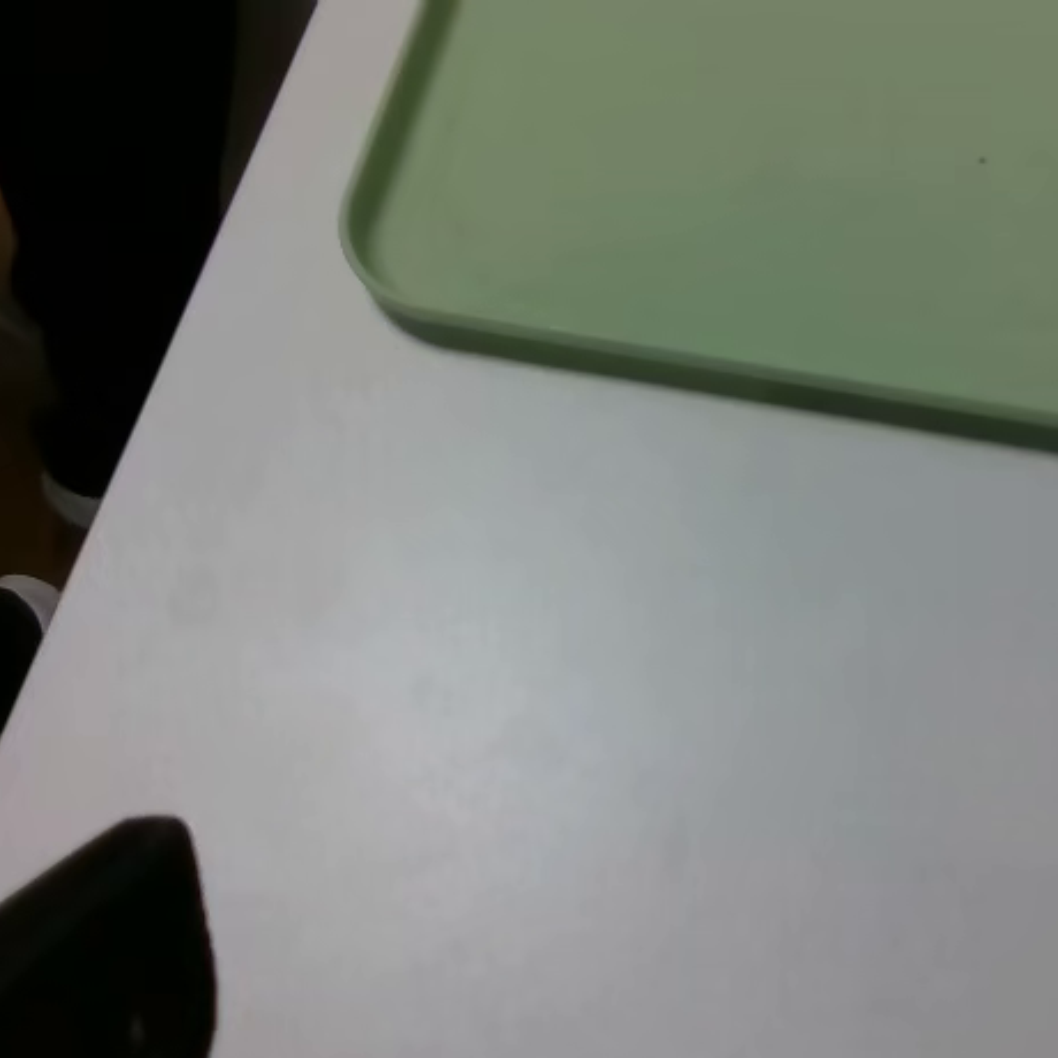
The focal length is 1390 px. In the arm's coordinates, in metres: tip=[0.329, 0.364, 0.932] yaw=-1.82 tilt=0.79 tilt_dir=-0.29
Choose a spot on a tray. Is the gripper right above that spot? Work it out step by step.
Tray: at (976, 217)
Spot straight below the gripper: (683, 1040)
Gap right in the image ≈ 0.084 m
Gap up in the image ≈ 0.221 m
Image right, in the arm's axes = (cos(yaw), sin(yaw)) = (cos(-1.82), sin(-1.82)) = (-0.247, -0.969)
Image up, in the arm's axes = (-sin(yaw), cos(yaw)) = (0.969, -0.247)
Move = gap right * image right + gap up * image up = 0.084 * (-0.247, -0.969) + 0.221 * (0.969, -0.247) = (0.193, -0.136) m
Goal = tip + move = (0.329, 0.364) + (0.193, -0.136) = (0.522, 0.228) m
Length of the move = sqrt(0.193^2 + (-0.136)^2) = 0.236 m
Lined up (within 0.02 m)? 0.236 >= 0.02, so no
